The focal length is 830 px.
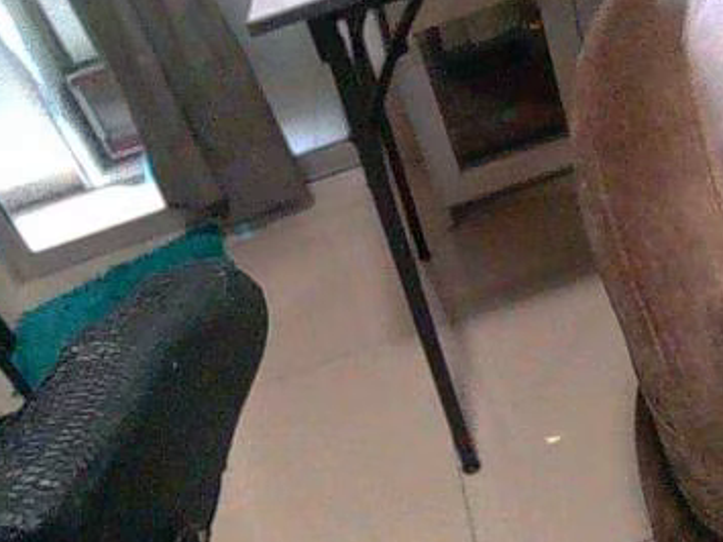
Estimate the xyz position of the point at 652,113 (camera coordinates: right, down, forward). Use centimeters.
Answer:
(18.4, -10.0, 51.0)

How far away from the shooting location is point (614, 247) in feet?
1.59

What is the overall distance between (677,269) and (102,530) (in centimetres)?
44.7

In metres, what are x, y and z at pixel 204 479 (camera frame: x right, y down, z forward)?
(-0.014, 0.019, 0.081)

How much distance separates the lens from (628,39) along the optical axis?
1.815 feet

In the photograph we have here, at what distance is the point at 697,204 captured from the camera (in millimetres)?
474

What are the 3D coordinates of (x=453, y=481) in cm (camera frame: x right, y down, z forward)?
(12.5, 28.2, 112.1)

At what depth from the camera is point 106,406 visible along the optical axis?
68mm

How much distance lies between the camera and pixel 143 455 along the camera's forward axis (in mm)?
70

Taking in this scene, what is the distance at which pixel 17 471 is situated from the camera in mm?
64

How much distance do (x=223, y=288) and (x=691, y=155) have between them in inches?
17.87

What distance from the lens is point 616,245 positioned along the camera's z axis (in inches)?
19.06

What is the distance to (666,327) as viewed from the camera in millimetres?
462

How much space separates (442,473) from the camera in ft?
3.74
